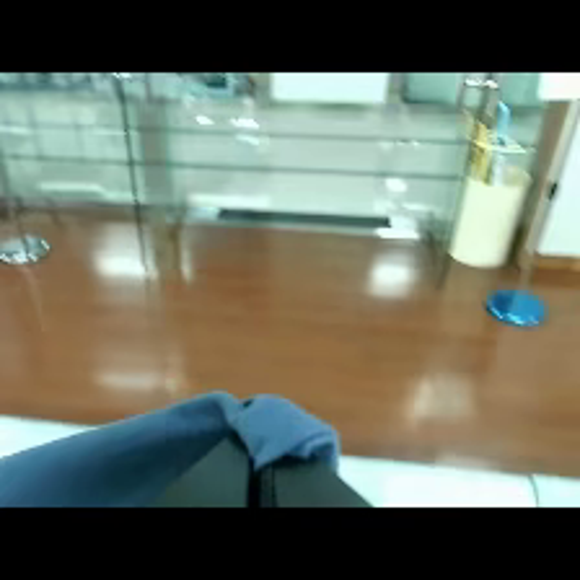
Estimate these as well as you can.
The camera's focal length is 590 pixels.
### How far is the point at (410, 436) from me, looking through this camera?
about 39.5 in

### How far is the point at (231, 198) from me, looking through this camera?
about 69.3 in

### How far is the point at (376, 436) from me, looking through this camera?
about 39.5 in

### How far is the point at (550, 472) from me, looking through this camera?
about 37.0 in

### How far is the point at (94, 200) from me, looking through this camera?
about 71.4 in

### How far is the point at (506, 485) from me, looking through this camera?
about 35.9 in

